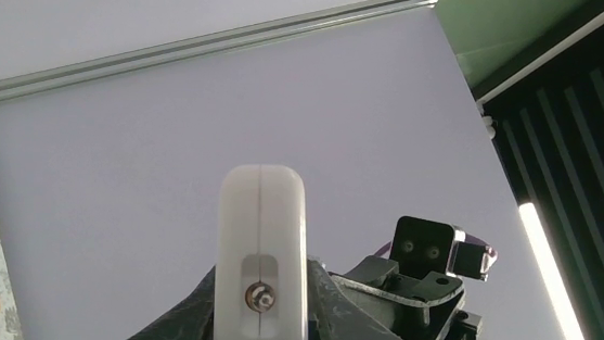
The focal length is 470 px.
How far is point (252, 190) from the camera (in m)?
0.09
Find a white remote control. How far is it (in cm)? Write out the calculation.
Location: (259, 259)
Edges: (214, 311), (307, 311)
Apparent size = 307 - 214 = 93 px
Actual size: about 1.6 cm
Distance = focal length * actual size / apparent size = 470 * 1.6 / 93 = 8.1 cm
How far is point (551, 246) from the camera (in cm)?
248.6
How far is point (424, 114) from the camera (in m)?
0.95
